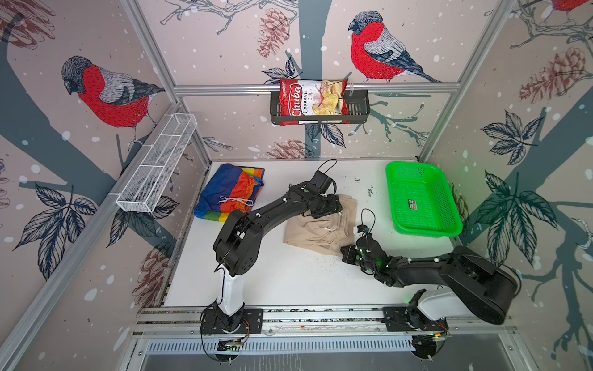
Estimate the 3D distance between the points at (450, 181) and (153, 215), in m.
1.282
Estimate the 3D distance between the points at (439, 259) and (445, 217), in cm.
51.9
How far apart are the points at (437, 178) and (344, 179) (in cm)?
43.1
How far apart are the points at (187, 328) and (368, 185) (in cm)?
93.0
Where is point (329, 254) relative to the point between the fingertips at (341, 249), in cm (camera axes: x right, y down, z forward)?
-5.1, 1.5, -2.0
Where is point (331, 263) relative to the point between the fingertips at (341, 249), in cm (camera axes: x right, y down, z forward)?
-4.4, 4.7, -3.3
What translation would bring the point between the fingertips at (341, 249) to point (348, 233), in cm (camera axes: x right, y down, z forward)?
2.6, -6.7, -1.5
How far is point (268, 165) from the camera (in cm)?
127.4
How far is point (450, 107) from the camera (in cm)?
102.0
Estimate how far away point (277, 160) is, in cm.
128.4
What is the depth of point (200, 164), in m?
1.245
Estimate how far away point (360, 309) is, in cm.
77.6
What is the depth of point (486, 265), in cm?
47.1
